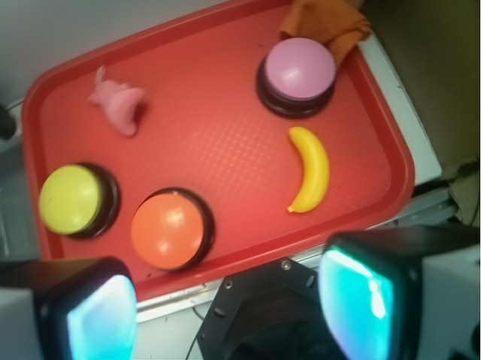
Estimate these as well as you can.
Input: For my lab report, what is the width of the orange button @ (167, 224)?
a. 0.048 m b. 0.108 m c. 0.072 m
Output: c.
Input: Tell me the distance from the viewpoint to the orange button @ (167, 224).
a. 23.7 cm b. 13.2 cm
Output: a.
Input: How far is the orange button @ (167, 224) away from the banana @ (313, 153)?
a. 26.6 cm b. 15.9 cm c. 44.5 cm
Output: b.
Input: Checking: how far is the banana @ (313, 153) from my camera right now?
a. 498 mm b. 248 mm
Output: b.
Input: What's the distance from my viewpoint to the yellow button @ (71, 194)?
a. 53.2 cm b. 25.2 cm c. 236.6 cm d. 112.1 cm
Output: b.
